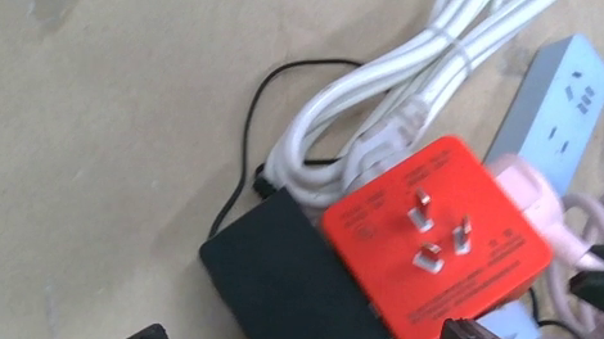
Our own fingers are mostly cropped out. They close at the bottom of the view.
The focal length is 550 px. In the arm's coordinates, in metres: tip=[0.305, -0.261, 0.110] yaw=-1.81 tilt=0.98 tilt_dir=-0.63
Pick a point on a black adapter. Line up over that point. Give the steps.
Black adapter: pixel (316, 333)
Where the gripper would land: (246, 312)
Gap right in the image ≈ 0.019 m
Gap up in the image ≈ -0.006 m
Image right, in the arm's axes = (cos(yaw), sin(yaw)) = (cos(-1.81), sin(-1.81)) = (-0.237, -0.972)
Image up, in the arm's axes = (-sin(yaw), cos(yaw)) = (0.972, -0.237)
Move = gap right × image right + gap up × image up = 0.019 × (-0.237, -0.972) + (-0.006) × (0.972, -0.237) = (-0.010, -0.017) m
New position = tip + move = (0.305, -0.261) + (-0.010, -0.017) = (0.295, -0.278) m
Distance to move = √((-0.010)² + (-0.017)²) = 0.01972 m
Lined up before moving (within 0.02 m)? 0.01972 < 0.02, so yes
